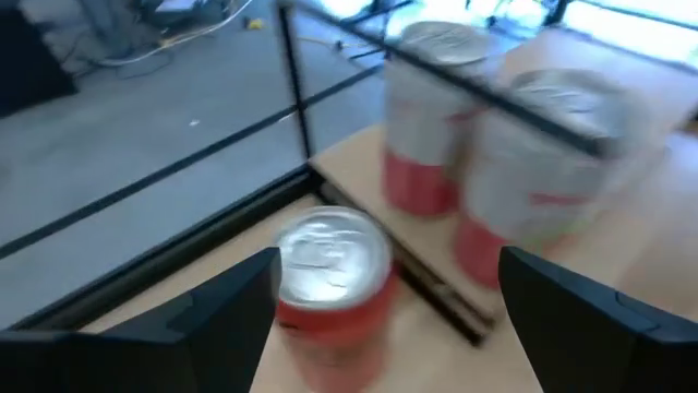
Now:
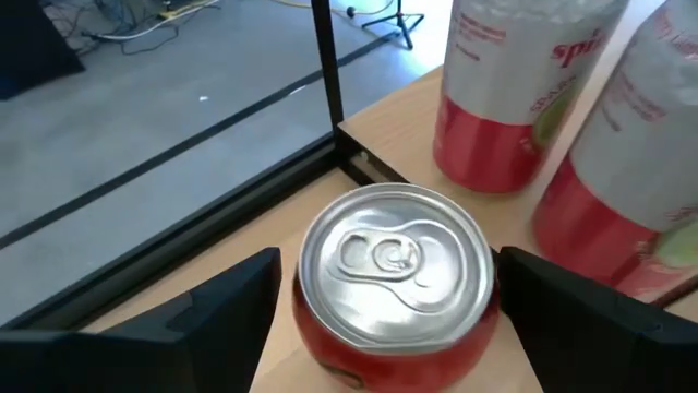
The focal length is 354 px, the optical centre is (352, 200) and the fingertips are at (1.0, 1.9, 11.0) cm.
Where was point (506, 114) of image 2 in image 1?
[425, 157]
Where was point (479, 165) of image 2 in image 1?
[413, 194]
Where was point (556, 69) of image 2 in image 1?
[450, 129]
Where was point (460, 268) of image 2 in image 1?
[367, 260]
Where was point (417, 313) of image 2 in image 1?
[339, 287]
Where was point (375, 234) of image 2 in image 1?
[316, 239]
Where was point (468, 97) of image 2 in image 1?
[399, 146]
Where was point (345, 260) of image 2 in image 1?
[295, 255]
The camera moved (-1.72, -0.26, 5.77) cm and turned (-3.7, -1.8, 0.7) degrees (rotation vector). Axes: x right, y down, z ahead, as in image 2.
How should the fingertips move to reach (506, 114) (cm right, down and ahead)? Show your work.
Same point in image 1: (425, 157)
Lens distortion: small
Corrected for the turn = (425, 157) rotated by (3.7, 1.8, -0.7) degrees = (437, 132)
Parallax in x = 437 − 506 = -69 px
Pixels from centre = 437 − 352 = 85 px
Depth = (focal length × move right − pixels from centre × move ahead) / parallax = (354 × (-1.72) − 85 × 5.77) / (-69) = (-608.88 − 490.45) / (-69) = -1099.33 / (-69) = 15.9 cm
Right of the camera = (x − centre x) × depth / focal length = (506 − 352) × 15.9 / 354 = 6.9 cm
Down from the camera = (y − centre y) × depth / focal length = (114 − 200) × 15.9 / 354 = -3.9 cm
Offset = (right, down, depth) − fingertips = (6.9, -3.9, 15.9) − (1.0, 1.9, 11.0) = (5.9, -5.8, 4.9) cm
Is that point where the fingertips would close? no
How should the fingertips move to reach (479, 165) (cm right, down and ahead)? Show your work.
Same point in image 1: (413, 194)
Lens distortion: small
Corrected for the turn = (413, 194) rotated by (3.7, 1.8, -0.7) degrees = (425, 170)
Parallax in x = 425 − 479 = -54 px
Pixels from centre = 425 − 352 = 73 px
Depth = (focal length × move right − pixels from centre × move ahead) / parallax = (354 × (-1.72) − 73 × 5.77) / (-54) = (-608.88 − 421.21) / (-54) = -1030.09 / (-54) = 19.1 cm
Right of the camera = (x − centre x) × depth / focal length = (479 − 352) × 19.1 / 354 = 6.9 cm
Down from the camera = (y − centre y) × depth / focal length = (165 − 200) × 19.1 / 354 = -1.9 cm
Offset = (right, down, depth) − fingertips = (6.9, -1.9, 19.1) − (1.0, 1.9, 11.0) = (5.9, -3.8, 8.1) cm
Is that point where the fingertips would close? no
